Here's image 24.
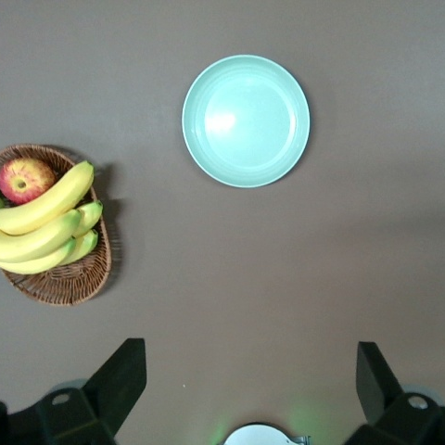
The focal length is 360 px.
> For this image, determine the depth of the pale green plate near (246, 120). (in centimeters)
57.6
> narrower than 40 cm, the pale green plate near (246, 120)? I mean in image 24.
Yes
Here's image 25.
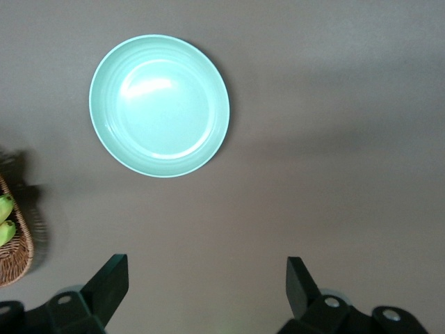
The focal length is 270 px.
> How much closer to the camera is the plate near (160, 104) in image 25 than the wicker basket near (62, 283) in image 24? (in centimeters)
24.2
